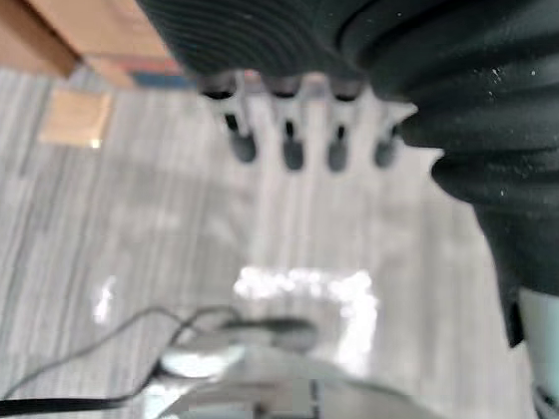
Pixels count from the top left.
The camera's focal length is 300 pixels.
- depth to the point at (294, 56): 0.09 meters
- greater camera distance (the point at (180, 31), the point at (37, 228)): the point at (37, 228)
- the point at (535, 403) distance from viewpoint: 0.09 meters
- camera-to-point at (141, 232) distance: 0.60 meters
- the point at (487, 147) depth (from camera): 0.06 meters
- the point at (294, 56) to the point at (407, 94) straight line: 0.03 meters
